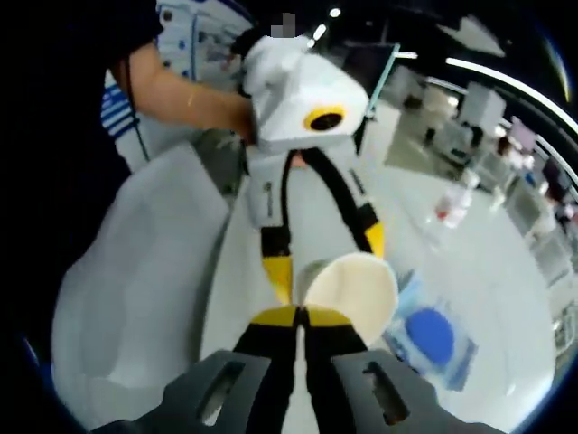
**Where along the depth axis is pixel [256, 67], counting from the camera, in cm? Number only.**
8.5

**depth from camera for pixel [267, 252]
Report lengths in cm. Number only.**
13.5

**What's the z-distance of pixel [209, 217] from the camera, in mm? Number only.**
302

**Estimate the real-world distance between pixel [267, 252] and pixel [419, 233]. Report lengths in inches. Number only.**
14.2

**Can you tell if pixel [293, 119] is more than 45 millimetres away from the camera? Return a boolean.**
True

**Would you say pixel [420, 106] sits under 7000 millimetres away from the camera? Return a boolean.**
True

